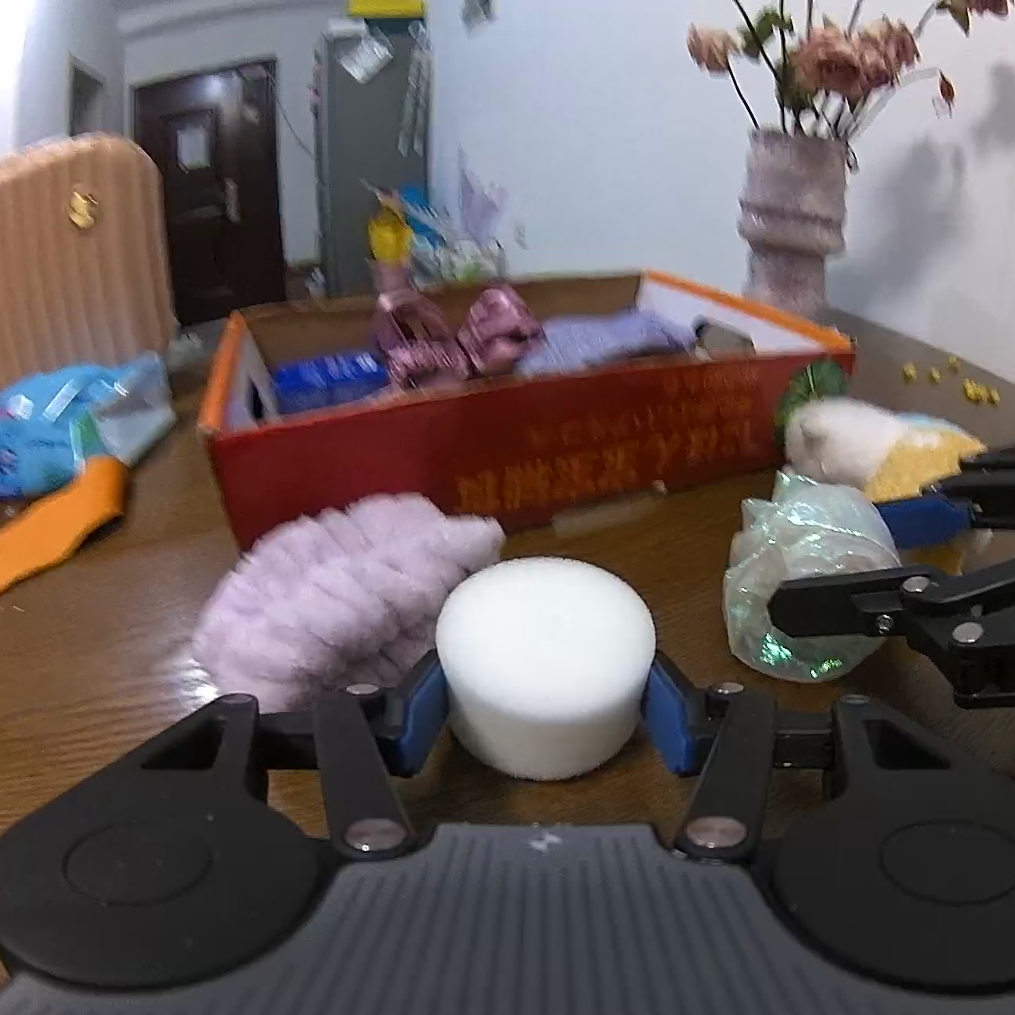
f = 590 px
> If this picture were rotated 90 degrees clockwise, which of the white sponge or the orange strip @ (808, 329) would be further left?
the white sponge
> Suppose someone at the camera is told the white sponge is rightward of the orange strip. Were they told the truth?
no
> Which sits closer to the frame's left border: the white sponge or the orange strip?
the white sponge
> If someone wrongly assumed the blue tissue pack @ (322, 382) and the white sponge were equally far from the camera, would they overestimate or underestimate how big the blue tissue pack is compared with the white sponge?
underestimate
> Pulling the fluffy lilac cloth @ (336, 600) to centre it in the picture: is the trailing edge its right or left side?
left
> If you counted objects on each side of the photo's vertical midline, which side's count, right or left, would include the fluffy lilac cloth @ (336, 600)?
left
